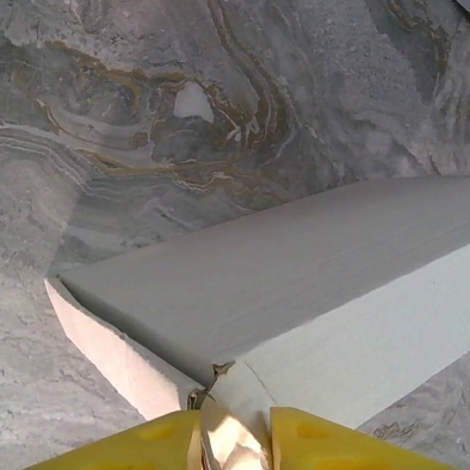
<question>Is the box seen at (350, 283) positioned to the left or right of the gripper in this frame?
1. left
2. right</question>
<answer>2</answer>
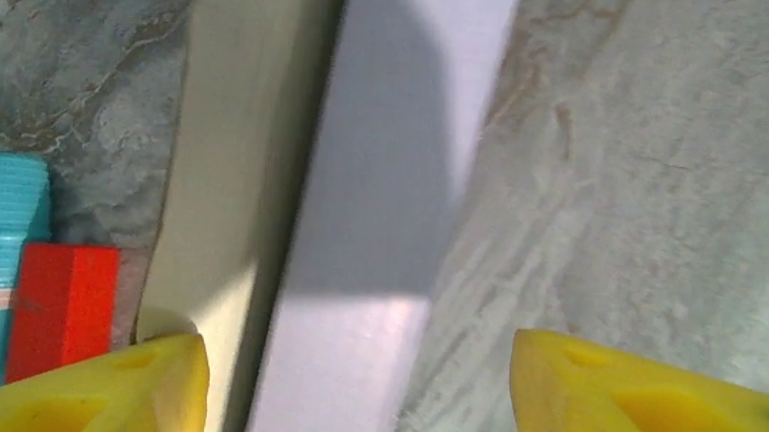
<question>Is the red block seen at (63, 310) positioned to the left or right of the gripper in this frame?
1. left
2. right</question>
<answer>1</answer>
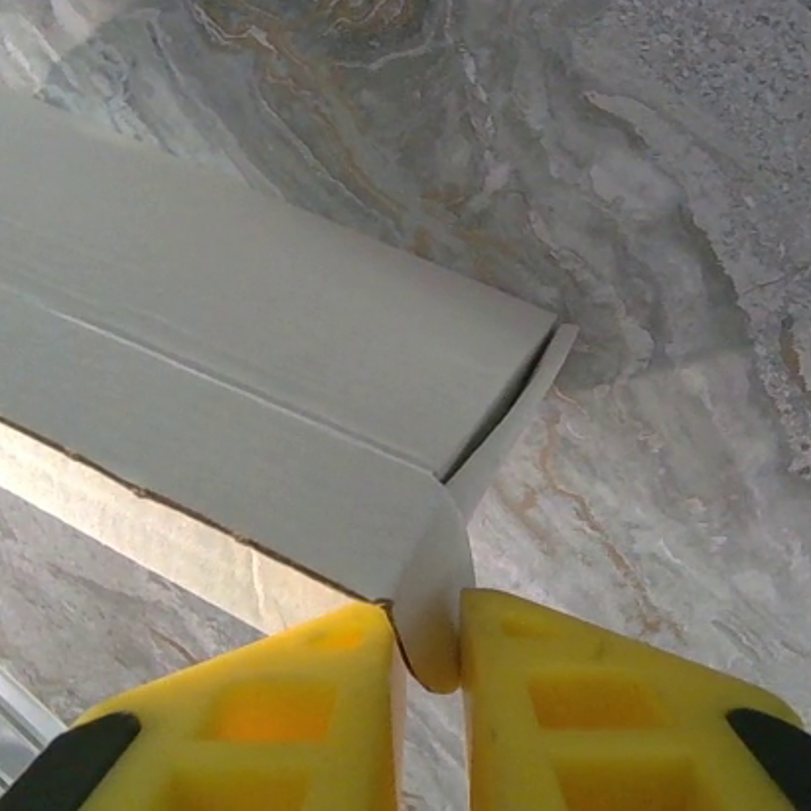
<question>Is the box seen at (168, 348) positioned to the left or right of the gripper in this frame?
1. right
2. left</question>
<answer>2</answer>
